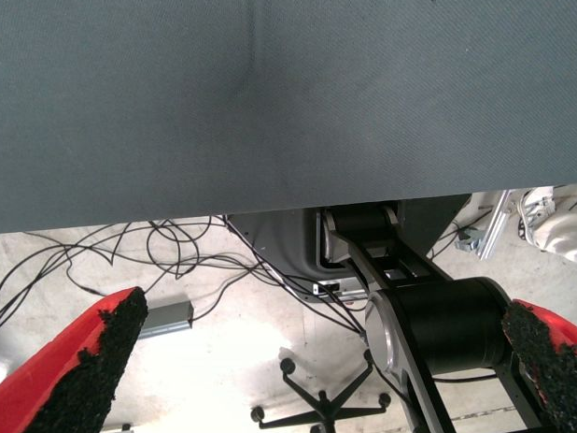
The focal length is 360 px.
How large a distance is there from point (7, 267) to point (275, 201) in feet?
4.426

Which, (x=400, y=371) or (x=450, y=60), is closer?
(x=450, y=60)

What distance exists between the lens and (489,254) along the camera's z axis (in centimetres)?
122.0

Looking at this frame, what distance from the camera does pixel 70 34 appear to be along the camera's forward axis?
126mm

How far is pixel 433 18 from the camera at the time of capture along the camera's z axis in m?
0.139

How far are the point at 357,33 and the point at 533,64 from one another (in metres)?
0.080

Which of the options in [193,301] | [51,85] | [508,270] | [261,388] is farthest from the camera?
[261,388]

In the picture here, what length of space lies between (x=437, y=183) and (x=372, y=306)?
370 millimetres

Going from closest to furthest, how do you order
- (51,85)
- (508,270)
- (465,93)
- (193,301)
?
(51,85)
(465,93)
(193,301)
(508,270)

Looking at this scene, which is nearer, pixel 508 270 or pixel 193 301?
pixel 193 301

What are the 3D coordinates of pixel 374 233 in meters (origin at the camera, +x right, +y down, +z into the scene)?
(0.193, 0.038, 0.809)

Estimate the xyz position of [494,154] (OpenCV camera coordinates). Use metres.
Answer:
(0.100, -0.030, 0.174)

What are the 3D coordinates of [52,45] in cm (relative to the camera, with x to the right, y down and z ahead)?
(-8.2, -6.0, 12.7)

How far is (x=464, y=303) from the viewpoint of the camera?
1.525ft

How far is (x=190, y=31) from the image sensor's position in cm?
13.0

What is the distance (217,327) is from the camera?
4.689ft

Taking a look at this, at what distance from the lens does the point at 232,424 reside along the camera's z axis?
180.4cm

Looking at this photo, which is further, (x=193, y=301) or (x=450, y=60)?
(x=193, y=301)

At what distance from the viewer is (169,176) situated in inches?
6.20

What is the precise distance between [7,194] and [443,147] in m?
0.193

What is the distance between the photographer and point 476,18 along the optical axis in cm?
14.1

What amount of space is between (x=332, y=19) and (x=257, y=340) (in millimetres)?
1494

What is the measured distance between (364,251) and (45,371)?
2.164 ft
